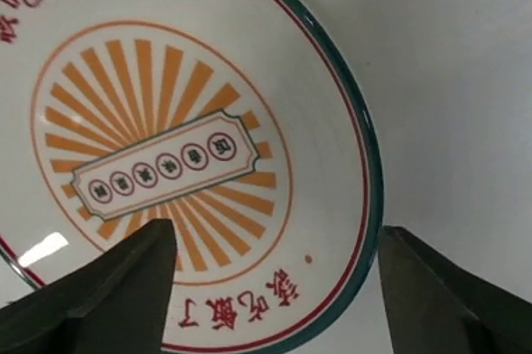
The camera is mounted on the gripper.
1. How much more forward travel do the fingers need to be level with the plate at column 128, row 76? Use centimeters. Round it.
9 centimeters
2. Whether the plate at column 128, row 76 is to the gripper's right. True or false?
false
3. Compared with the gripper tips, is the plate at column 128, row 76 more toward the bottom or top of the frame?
top
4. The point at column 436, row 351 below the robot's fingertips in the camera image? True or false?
true
